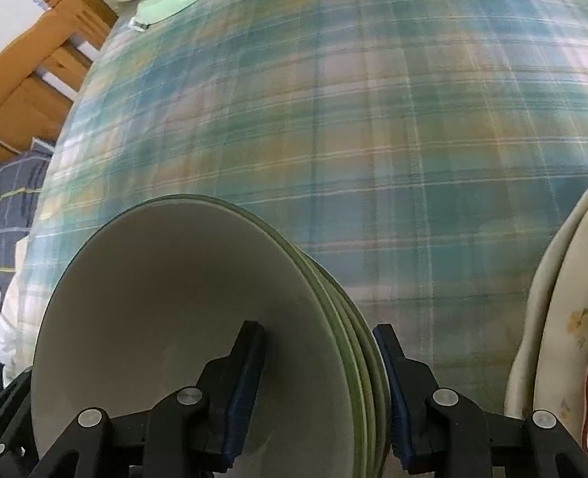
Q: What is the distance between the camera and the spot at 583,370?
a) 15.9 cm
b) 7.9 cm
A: b
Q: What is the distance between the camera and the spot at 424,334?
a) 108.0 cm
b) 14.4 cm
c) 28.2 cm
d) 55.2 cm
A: b
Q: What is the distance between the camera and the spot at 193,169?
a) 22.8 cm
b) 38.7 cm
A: a
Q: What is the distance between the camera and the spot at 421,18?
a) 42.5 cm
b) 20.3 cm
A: b
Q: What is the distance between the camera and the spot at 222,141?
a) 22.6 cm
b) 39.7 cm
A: a
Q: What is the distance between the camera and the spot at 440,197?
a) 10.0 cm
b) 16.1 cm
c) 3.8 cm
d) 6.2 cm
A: b
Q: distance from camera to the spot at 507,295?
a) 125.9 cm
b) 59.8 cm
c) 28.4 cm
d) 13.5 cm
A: d
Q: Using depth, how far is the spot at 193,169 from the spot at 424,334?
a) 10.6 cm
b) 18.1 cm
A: b
